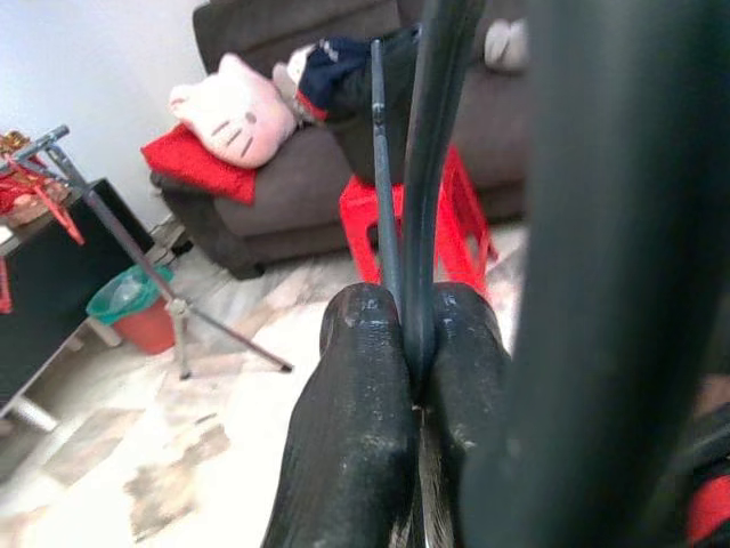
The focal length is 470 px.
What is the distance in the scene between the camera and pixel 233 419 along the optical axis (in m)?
1.23

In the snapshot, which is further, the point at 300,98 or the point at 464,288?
the point at 300,98

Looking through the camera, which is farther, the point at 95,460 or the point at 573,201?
the point at 95,460

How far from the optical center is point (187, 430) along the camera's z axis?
4.121 ft

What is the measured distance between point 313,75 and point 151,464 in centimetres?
105.6

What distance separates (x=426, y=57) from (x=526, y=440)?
0.06 m

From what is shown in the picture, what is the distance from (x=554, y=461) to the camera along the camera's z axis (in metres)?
0.06

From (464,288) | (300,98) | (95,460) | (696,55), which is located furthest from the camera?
(95,460)

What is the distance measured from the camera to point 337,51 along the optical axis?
909mm

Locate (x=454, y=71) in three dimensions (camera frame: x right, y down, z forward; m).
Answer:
(0.013, -0.029, 0.067)

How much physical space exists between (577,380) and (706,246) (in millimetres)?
22

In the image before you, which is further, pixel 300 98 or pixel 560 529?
pixel 300 98

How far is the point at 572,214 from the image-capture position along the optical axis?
56 millimetres

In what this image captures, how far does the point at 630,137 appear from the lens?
0.05 m

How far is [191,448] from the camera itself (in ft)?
3.95

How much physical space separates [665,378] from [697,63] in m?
0.04

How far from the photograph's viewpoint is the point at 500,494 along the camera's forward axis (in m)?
0.07

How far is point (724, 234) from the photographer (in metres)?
0.05

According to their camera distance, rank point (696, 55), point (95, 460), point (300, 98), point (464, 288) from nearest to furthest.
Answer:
point (696, 55), point (464, 288), point (300, 98), point (95, 460)

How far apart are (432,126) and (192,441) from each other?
1.33 metres

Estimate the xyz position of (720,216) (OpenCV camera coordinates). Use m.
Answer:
(0.041, -0.006, 0.053)

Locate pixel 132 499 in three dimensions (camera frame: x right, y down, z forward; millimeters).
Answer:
(-580, 569, 1142)
